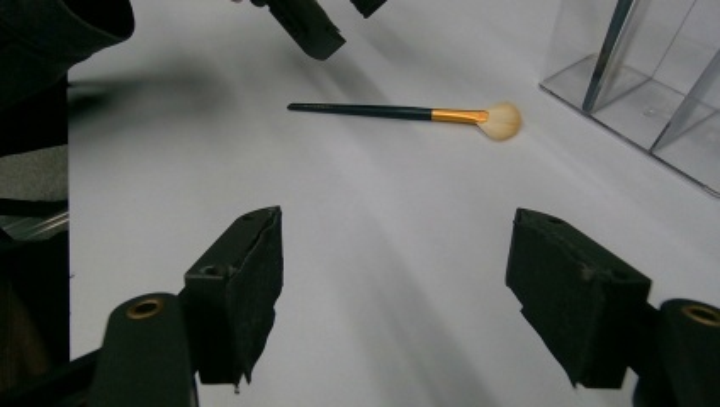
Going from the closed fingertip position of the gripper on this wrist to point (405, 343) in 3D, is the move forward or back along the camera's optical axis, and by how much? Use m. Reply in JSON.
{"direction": "forward", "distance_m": 0.055}

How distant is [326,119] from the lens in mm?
268

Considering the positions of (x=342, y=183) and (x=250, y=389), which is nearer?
(x=250, y=389)

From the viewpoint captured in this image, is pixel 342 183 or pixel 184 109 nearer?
pixel 342 183

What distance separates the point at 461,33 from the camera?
12.01 inches

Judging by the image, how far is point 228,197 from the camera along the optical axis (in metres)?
0.24

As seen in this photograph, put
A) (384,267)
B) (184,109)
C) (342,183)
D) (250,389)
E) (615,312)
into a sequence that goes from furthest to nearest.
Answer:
(184,109) → (342,183) → (384,267) → (250,389) → (615,312)

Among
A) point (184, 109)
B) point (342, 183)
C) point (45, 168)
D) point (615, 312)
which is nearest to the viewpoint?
point (615, 312)

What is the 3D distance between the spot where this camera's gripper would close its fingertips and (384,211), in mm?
100

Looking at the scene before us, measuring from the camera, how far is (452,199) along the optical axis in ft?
0.69

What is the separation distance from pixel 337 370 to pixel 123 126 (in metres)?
0.27

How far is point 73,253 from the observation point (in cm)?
23.3

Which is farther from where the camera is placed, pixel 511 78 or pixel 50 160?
pixel 50 160

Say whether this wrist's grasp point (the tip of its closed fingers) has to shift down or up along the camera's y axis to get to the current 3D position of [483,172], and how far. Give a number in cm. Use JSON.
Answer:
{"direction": "up", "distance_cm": 2.5}

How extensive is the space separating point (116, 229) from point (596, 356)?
0.27 m

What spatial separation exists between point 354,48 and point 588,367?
30.1 cm

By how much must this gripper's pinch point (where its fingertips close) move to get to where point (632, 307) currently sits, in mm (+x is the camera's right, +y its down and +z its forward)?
(40, 12, -46)

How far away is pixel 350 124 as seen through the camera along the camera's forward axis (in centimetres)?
26.0

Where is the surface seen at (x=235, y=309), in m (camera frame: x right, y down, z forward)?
(-0.023, 0.020, 0.069)

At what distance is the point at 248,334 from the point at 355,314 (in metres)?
0.11

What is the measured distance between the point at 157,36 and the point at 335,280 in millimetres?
358

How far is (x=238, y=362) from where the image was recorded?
2.76 inches

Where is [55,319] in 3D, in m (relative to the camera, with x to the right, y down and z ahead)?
(-0.272, 0.104, 0.327)

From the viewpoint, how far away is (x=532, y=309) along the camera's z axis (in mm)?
89

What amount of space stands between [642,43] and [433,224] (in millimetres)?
136

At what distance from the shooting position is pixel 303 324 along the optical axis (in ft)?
0.59

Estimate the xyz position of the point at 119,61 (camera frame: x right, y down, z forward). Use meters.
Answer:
(-0.242, -0.143, 0.370)
